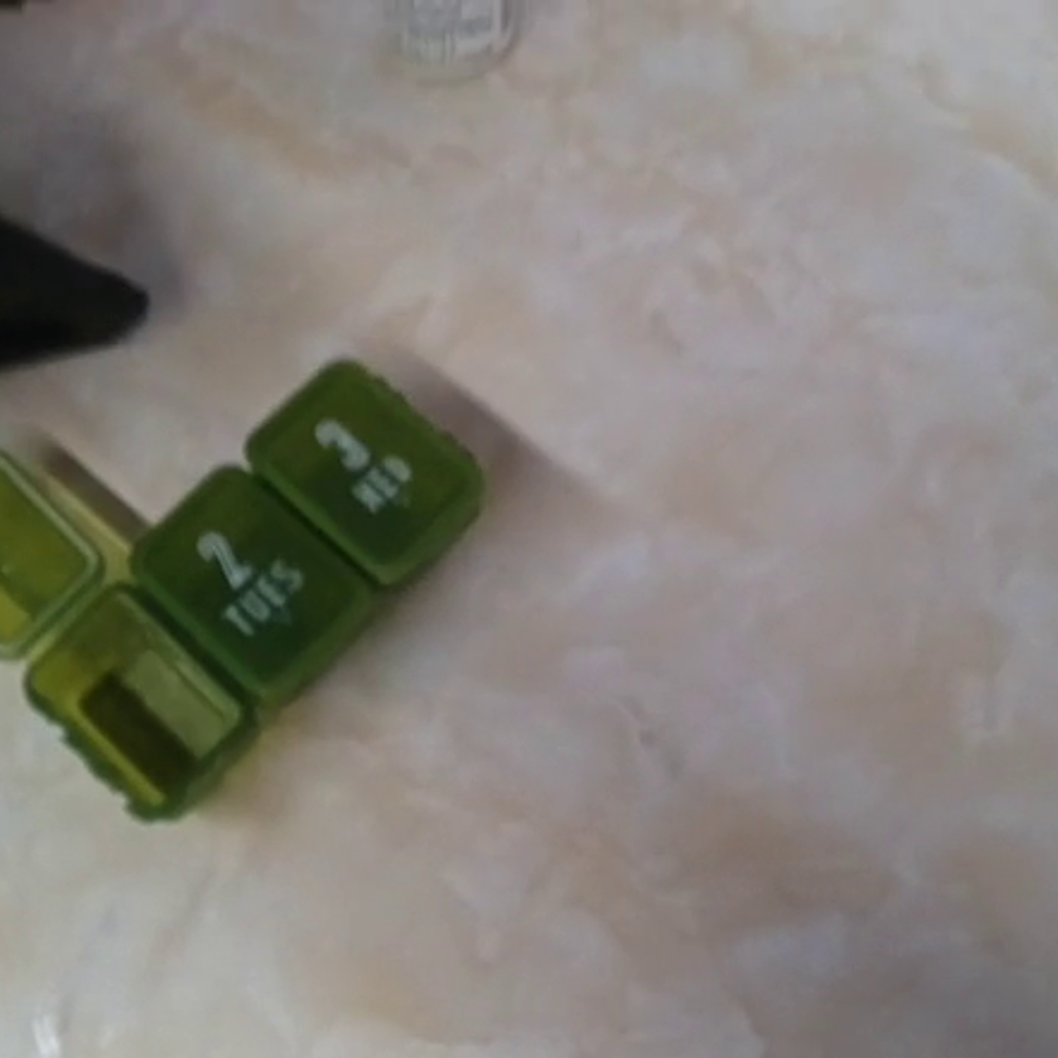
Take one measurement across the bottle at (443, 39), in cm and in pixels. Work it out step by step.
Physical size ≈ 3.0 cm
Edge pixels: (393, 39), (513, 39)
Apparent size = 513 - 393 = 120 px
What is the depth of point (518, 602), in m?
0.242
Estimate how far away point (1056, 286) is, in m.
0.276
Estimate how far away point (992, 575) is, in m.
0.249
